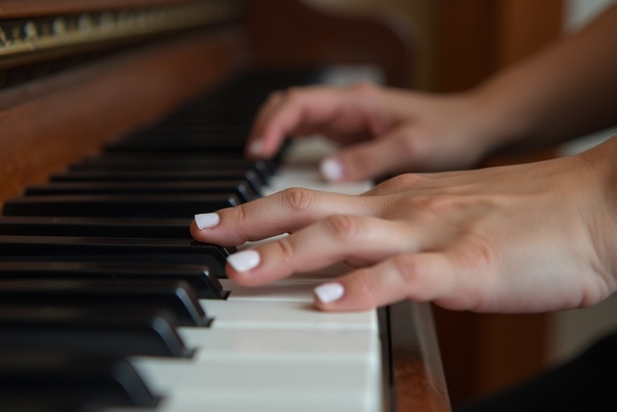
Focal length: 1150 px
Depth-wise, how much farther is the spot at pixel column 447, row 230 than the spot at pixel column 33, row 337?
Estimated 1.9 inches.
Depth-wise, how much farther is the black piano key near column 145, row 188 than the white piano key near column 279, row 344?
Estimated 4.4 inches.
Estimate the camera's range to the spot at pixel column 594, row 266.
Depth: 14.1 inches.
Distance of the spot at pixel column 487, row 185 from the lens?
Close to 15.0 inches.
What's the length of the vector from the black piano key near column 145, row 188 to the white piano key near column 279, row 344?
I'd say 5.2 inches.
